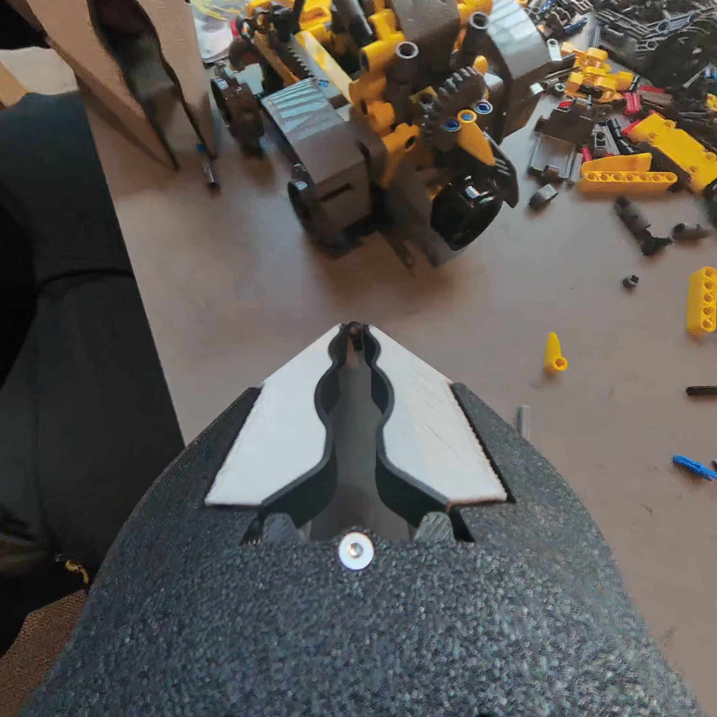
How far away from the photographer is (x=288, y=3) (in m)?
0.156

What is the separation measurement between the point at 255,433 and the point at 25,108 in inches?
20.40

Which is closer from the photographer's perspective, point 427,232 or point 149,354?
point 427,232

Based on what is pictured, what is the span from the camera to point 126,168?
18.6 centimetres

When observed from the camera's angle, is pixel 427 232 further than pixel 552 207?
No

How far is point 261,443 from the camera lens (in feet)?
0.249

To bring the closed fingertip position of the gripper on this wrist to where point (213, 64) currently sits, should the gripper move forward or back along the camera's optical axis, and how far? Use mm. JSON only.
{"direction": "forward", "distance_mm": 58}

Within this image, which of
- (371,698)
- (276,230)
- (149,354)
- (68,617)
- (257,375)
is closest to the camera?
(371,698)

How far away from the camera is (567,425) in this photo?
153 millimetres

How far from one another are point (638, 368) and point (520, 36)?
171 mm

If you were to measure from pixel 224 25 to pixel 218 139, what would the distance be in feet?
0.326

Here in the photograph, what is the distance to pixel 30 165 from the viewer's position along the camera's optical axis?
1.005 feet

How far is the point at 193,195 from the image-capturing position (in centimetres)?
18.3

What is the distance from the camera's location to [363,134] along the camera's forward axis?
0.413 ft

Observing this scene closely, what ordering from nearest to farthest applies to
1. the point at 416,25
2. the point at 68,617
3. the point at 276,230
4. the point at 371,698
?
the point at 371,698 → the point at 416,25 → the point at 276,230 → the point at 68,617

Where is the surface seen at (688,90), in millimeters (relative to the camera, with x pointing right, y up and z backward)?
(225, 182, -205)

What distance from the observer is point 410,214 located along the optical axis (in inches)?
5.56

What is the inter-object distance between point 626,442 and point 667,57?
25.4 cm

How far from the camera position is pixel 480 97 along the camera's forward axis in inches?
4.69

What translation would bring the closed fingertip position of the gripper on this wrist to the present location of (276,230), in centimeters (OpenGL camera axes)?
(-4.8, 6.1, -2.5)

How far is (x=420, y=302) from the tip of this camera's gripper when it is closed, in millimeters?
42

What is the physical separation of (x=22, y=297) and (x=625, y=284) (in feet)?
1.479

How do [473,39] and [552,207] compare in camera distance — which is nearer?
[473,39]

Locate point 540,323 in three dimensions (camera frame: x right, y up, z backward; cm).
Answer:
(10.1, 1.9, -16.7)

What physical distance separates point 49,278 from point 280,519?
354 millimetres

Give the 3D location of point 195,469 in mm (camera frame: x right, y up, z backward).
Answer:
(-37, -26, -69)

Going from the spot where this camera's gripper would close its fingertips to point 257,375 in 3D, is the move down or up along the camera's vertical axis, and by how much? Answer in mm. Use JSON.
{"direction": "down", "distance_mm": 23}
